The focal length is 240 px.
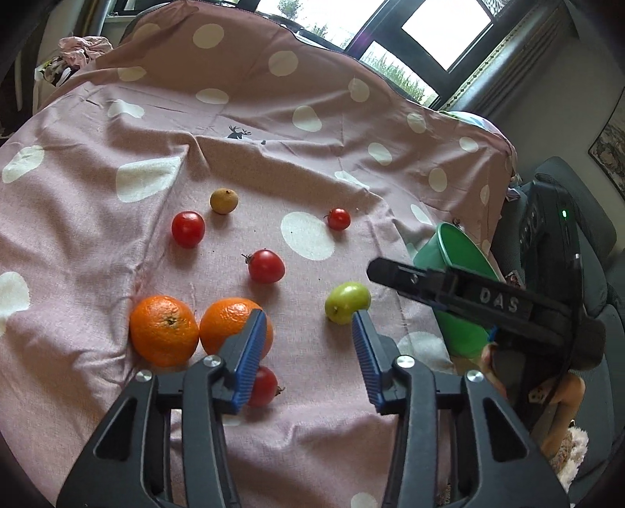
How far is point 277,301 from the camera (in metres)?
0.196

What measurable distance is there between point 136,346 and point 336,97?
574mm

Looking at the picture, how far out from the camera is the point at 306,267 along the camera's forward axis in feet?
0.775

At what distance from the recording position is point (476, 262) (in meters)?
0.347

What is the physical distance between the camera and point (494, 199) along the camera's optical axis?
1.992 feet

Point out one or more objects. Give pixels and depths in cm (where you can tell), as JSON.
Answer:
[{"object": "small brown fruit", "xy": [224, 201], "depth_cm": 20.7}, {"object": "pink spotted cloth", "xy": [97, 242]}, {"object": "armchair", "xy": [593, 218]}, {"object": "green fruit", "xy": [347, 303], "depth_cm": 19.4}]

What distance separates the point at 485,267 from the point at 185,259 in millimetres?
437

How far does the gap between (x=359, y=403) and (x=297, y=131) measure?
0.434 meters

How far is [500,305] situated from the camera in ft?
0.291

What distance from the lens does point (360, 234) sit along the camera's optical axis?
0.306m

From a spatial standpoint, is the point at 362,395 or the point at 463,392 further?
the point at 362,395

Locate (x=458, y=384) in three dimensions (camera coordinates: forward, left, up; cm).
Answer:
(6.7, -5.4, -4.8)

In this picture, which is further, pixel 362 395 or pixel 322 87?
pixel 322 87

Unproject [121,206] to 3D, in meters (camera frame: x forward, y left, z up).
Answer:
(0.145, 0.155, 0.040)

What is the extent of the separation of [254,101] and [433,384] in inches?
19.86

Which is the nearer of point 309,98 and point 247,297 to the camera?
point 247,297

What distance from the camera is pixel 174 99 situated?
0.965 feet

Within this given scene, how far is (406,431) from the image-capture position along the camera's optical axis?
0.157 feet
